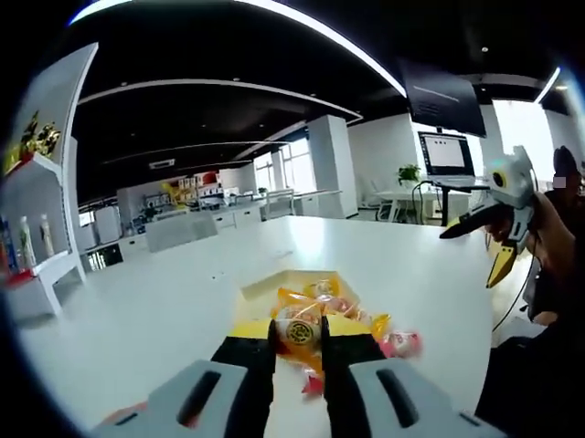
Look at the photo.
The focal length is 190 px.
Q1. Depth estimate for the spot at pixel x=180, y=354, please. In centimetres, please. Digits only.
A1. 19.9

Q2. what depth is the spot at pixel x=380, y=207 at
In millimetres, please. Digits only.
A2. 2393

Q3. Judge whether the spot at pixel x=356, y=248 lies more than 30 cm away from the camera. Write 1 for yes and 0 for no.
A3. 1

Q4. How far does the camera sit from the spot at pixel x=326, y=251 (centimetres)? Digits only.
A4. 58.1

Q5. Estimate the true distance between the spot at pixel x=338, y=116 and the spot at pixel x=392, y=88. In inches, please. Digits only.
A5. 65.2

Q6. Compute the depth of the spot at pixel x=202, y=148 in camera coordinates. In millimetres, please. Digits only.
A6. 4876

